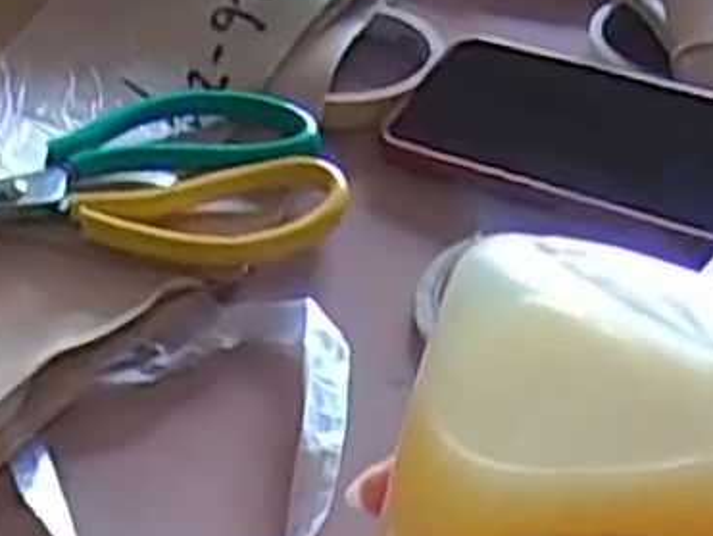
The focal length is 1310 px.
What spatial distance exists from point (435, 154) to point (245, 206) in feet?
0.262

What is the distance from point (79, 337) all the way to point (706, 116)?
261 mm

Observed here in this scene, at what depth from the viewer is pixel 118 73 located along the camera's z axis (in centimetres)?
57.6

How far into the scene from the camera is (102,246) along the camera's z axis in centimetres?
47.2

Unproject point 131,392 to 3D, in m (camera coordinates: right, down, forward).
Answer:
(-0.073, 0.040, 0.431)

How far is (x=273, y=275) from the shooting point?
1.542 ft

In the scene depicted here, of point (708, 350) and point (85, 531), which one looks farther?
point (85, 531)

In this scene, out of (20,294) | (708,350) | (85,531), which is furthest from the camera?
(20,294)

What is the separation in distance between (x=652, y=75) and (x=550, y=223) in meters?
0.096

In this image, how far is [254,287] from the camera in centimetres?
46.8

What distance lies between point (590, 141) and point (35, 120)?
0.745 ft

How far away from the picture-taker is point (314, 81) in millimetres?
551

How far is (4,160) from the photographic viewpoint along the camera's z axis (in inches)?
19.80

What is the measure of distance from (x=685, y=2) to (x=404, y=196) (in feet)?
0.542

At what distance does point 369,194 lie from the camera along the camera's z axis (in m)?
0.508

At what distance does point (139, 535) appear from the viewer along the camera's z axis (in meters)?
0.385

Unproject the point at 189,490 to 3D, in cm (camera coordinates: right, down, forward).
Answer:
(-5.0, 6.7, 40.1)

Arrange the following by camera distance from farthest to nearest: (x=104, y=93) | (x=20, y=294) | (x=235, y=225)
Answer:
1. (x=104, y=93)
2. (x=235, y=225)
3. (x=20, y=294)

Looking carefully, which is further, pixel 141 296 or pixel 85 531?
pixel 141 296

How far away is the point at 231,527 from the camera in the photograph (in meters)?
0.390

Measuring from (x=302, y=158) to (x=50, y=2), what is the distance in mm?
184

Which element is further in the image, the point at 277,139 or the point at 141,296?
the point at 277,139

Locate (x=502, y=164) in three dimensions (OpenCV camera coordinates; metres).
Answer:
(0.057, -0.041, 0.507)
